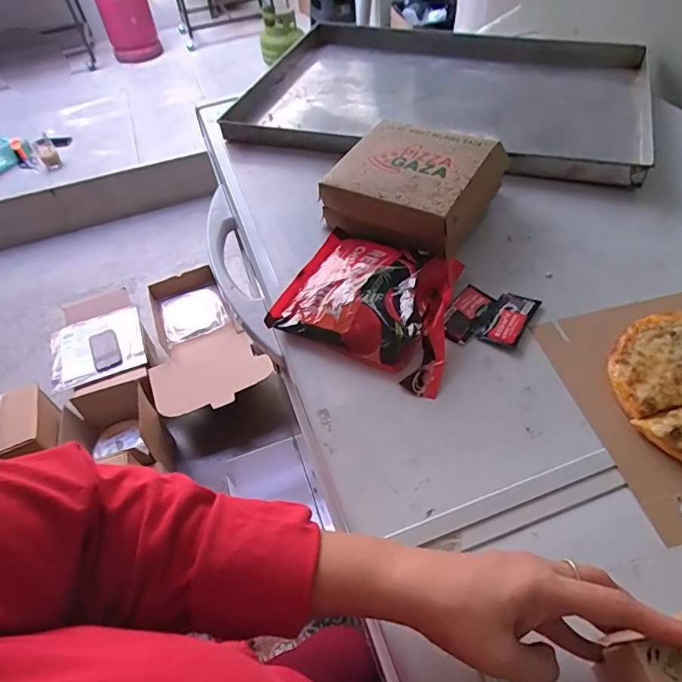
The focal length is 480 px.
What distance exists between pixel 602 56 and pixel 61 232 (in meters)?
2.383

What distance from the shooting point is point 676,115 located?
0.702 metres

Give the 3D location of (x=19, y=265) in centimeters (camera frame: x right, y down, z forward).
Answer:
(-139.5, -32.6, 210.1)

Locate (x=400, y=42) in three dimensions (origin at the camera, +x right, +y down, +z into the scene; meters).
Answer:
(0.113, -0.561, 0.911)

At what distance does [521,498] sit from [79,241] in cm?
228.6

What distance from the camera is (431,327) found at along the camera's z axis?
1.486 feet

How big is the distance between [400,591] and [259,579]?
0.259 feet

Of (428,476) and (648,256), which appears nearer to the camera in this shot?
(428,476)

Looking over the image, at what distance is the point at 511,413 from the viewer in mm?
410

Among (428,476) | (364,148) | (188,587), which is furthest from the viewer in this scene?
(364,148)

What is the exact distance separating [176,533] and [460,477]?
0.213 meters

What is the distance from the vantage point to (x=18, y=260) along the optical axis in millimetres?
2095

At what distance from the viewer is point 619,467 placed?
37.3 centimetres

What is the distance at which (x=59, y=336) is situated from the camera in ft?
5.371

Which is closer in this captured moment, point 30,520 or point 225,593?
point 30,520

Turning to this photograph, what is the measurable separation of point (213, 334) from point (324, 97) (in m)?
0.928

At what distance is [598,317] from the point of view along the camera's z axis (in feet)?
1.546

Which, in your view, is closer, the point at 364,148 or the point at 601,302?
the point at 601,302

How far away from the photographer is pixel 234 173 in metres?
0.732

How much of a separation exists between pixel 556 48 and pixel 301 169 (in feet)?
1.849

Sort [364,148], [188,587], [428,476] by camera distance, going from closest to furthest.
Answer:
[188,587], [428,476], [364,148]

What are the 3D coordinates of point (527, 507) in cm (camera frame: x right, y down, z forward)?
(13.9, 12.4, 36.0)

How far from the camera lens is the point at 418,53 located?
91.3cm
